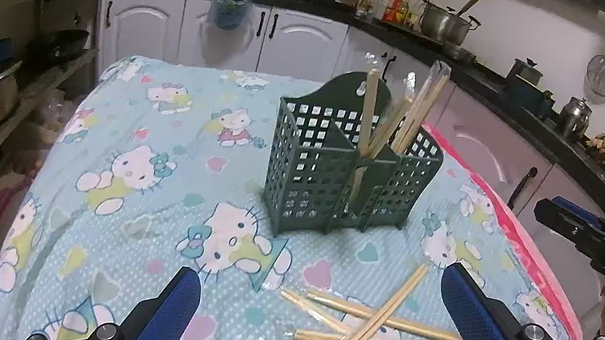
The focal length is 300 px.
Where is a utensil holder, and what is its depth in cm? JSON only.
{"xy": [315, 159], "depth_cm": 26.0}
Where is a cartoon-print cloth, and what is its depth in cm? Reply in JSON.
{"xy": [148, 185], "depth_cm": 29.7}
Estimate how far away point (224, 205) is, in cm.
31.3
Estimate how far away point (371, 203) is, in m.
0.33
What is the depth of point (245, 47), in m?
1.29
